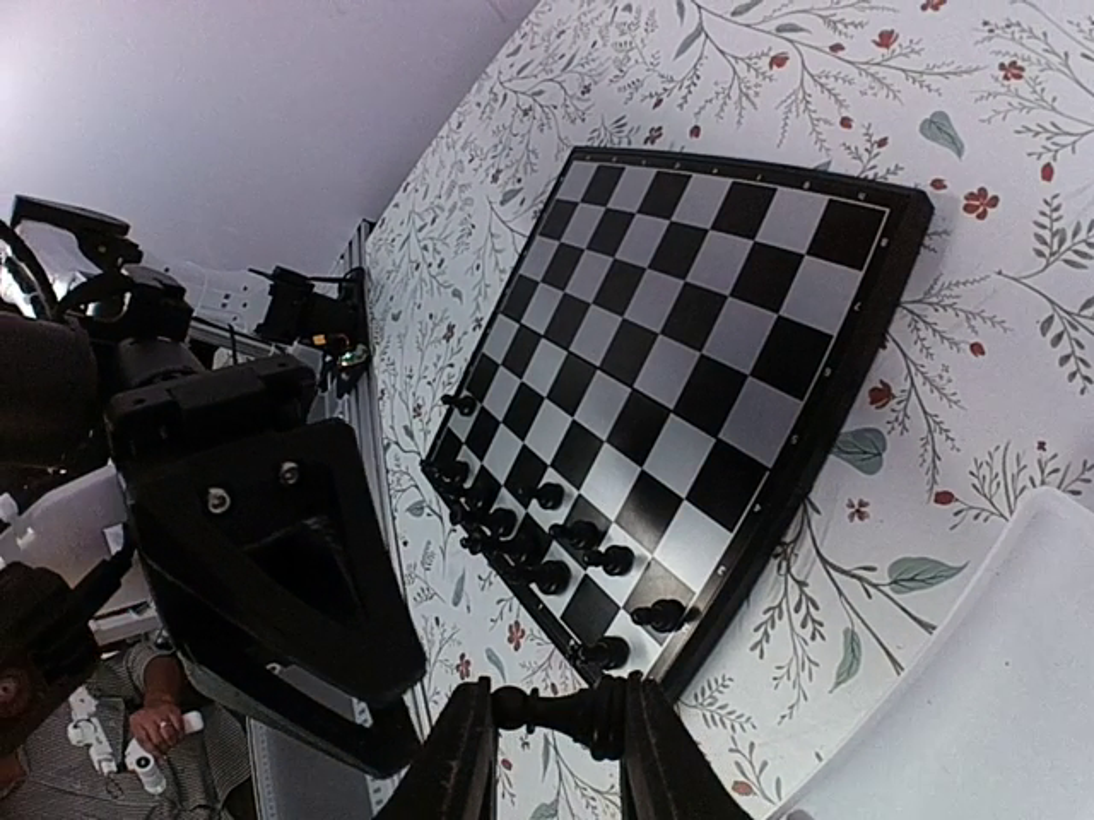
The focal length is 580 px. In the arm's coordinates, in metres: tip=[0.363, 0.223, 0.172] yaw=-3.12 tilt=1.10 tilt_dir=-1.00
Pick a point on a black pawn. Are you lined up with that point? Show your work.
Black pawn: at (662, 615)
Going straight down, the gripper lands at: (557, 704)
Offset right in the picture ~ -0.080 m, after correcting for the viewing angle (in raw pixels, the point is right of the landing spot)
Offset up in the picture ~ 0.024 m
Picture right, in the arm's axes = (cos(yaw), sin(yaw)) = (cos(-3.12), sin(-3.12)) = (-1.000, -0.022)
Picture up, in the arm's axes = (-sin(yaw), cos(yaw)) = (0.022, -1.000)
Move = offset right * picture right + offset up * picture up = -0.080 * (-1.000, -0.022) + 0.024 * (0.022, -1.000) = (0.081, -0.022) m
Goal = tip + move = (0.363, 0.223) + (0.081, -0.022) = (0.444, 0.201) m
Distance to move = sqrt(0.081**2 + (-0.022)**2) = 0.084 m
Lined up (within 0.02 m)? 0.084 >= 0.02, so no
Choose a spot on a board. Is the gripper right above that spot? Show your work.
Board: at (686, 332)
Going straight down, the gripper lands at: (557, 704)
Offset right in the picture ~ -0.056 m, after correcting for the viewing angle (in raw pixels, the point is right of the landing spot)
Offset up in the picture ~ 0.161 m
Picture right, in the arm's axes = (cos(yaw), sin(yaw)) = (cos(-3.12), sin(-3.12)) = (-1.000, -0.022)
Picture up, in the arm's axes = (-sin(yaw), cos(yaw)) = (0.022, -1.000)
Move = offset right * picture right + offset up * picture up = -0.056 * (-1.000, -0.022) + 0.161 * (0.022, -1.000) = (0.060, -0.160) m
Goal = tip + move = (0.363, 0.223) + (0.060, -0.160) = (0.423, 0.063) m
Distance to move = sqrt(0.060**2 + (-0.160)**2) = 0.171 m
Lined up (within 0.02 m)? 0.171 >= 0.02, so no
